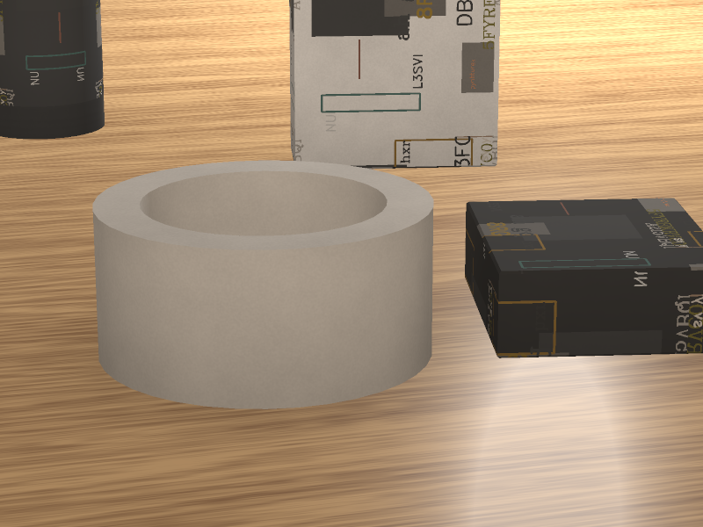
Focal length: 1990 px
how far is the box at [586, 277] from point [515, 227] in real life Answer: ~5.1 centimetres
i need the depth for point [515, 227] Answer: ~65.3 centimetres
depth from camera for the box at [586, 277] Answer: ~60.9 centimetres
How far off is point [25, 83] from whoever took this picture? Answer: ~88.9 centimetres
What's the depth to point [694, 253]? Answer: ~62.5 centimetres
